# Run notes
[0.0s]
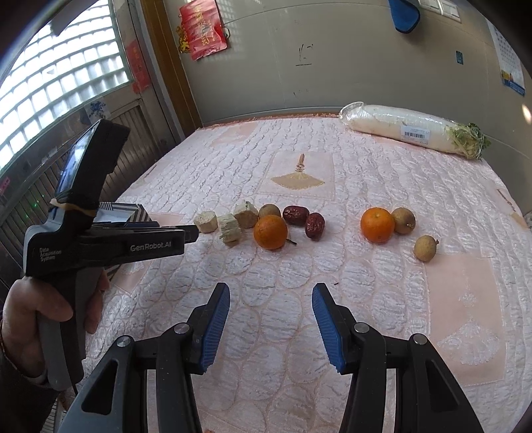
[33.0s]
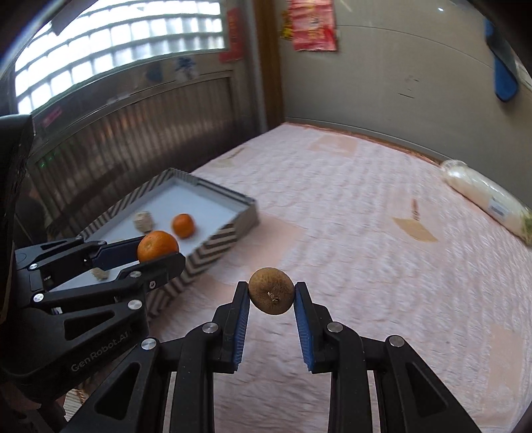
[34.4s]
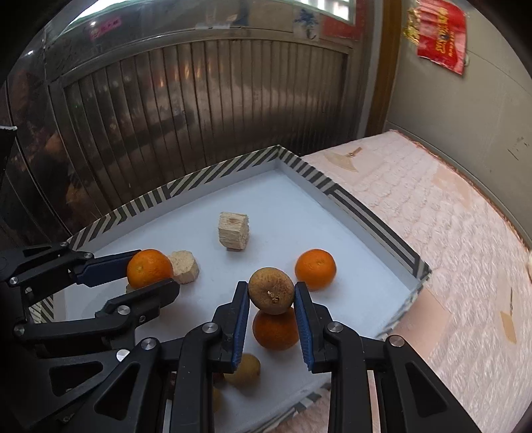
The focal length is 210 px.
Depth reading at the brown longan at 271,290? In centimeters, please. Judging by eye, the brown longan at 271,290 is 10.7 cm from the camera.
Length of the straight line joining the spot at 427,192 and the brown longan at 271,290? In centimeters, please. As the crow flies, the spot at 427,192 to the brown longan at 271,290 is 32.3 cm.
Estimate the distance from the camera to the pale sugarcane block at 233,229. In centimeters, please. The z-distance from the camera to the pale sugarcane block at 233,229 is 16.3 cm.
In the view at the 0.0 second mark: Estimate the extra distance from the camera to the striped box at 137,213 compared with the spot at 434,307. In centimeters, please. Depth-wise, the striped box at 137,213 exceeds the spot at 434,307 by 13.2 cm.
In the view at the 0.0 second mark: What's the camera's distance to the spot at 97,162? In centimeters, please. The spot at 97,162 appears at a camera distance of 9.0 cm.
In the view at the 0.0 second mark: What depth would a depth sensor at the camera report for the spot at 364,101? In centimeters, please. The distance from the camera to the spot at 364,101 is 51.1 cm.
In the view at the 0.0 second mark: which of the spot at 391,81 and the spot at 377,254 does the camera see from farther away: Of the spot at 391,81 and the spot at 377,254, the more distant from the viewpoint is the spot at 391,81.
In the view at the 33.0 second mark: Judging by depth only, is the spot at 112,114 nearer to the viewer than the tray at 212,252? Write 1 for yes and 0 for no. 0
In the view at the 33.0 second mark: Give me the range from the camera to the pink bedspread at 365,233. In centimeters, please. The pink bedspread at 365,233 appears at a camera distance of 24.1 cm.
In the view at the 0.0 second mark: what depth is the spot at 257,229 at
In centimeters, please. Along the camera's viewing axis, the spot at 257,229 is 19.1 cm out.
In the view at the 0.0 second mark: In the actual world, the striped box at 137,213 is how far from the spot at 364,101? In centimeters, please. The actual distance between the striped box at 137,213 and the spot at 364,101 is close to 70.4 cm.
